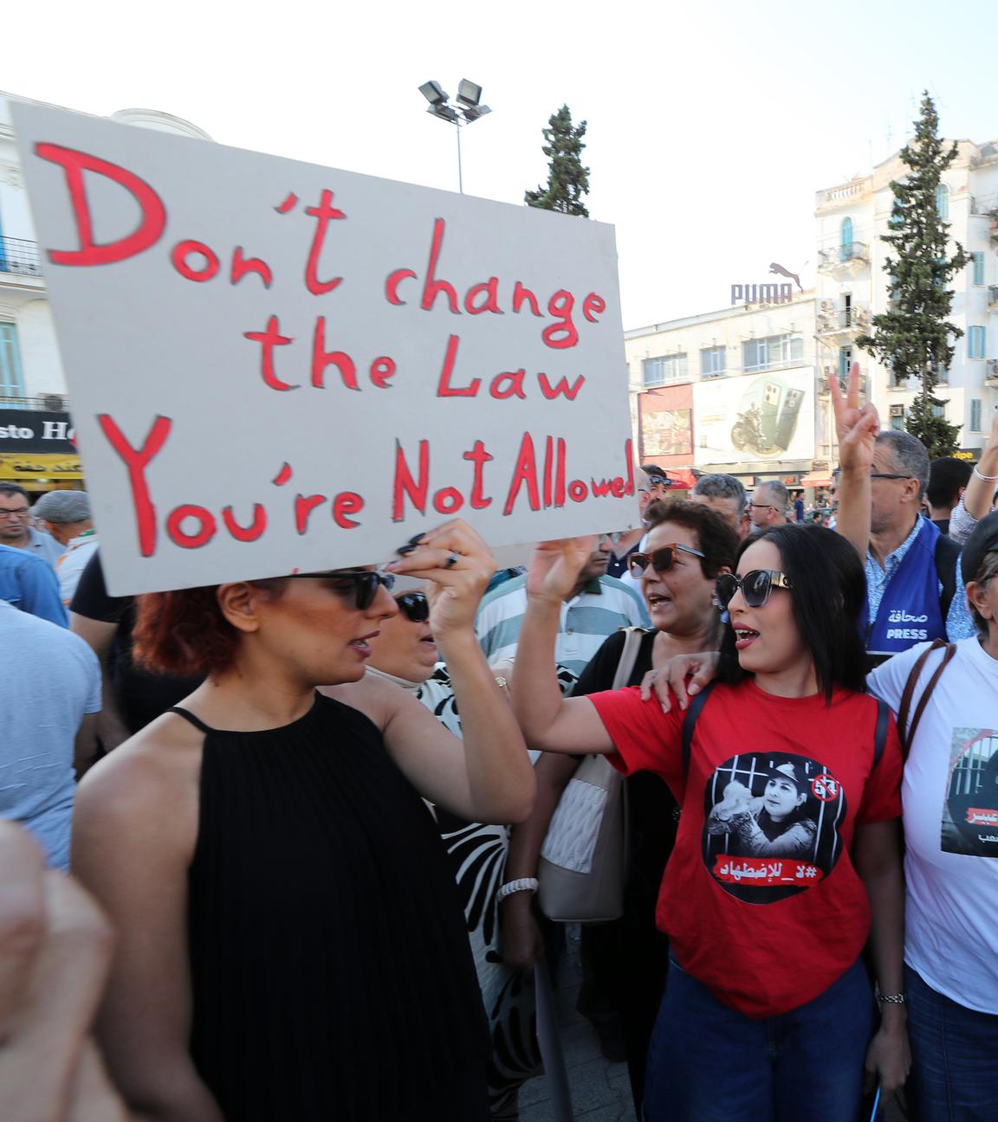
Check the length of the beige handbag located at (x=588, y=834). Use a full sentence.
A ruler laid along the beige handbag located at (x=588, y=834) would read about 1.6 ft.
